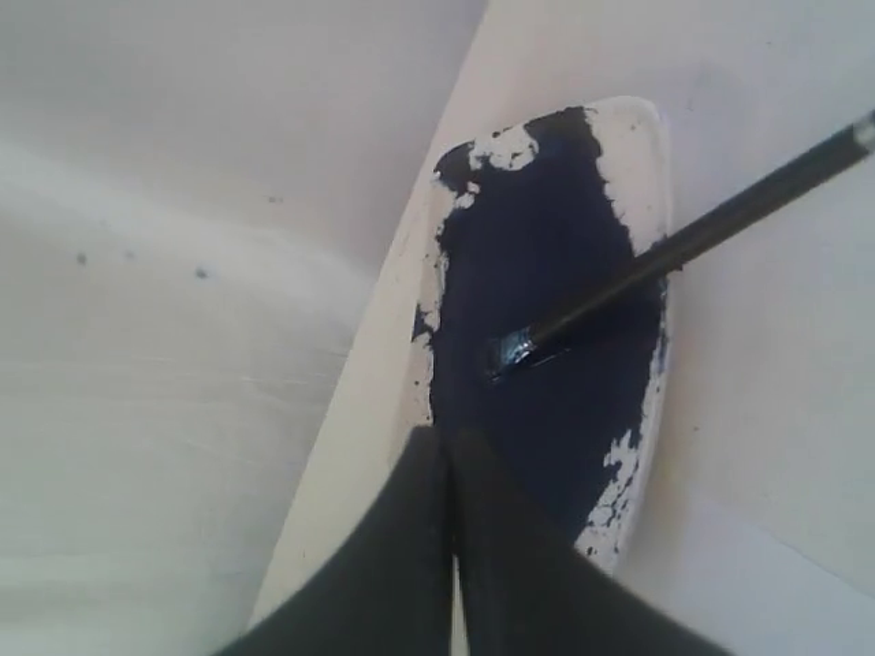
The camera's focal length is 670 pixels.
Question: To push the black-handled brush @ <849, 146> off the farther of the photo's left and right edges, which side of it do I poke, right or left?
Answer: Right

Question: Which way, left or right, is the wrong direction to pan the camera to centre the black-handled brush @ <849, 146>?
Answer: Left

